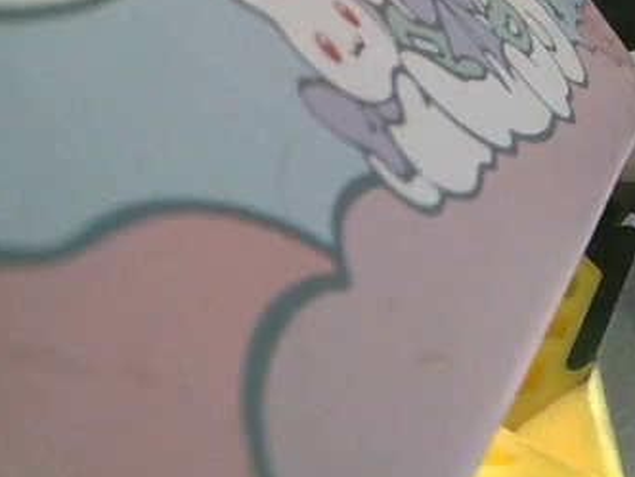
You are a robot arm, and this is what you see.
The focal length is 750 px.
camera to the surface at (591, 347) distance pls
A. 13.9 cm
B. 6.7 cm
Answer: A. 13.9 cm
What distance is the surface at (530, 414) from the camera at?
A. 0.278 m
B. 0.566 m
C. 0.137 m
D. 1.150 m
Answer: C. 0.137 m
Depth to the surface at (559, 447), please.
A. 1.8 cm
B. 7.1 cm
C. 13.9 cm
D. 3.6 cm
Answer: C. 13.9 cm
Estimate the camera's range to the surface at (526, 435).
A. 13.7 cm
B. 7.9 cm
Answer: A. 13.7 cm
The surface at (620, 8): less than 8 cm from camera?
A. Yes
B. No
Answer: B. No
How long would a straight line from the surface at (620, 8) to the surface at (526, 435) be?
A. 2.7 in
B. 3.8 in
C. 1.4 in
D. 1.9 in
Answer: B. 3.8 in
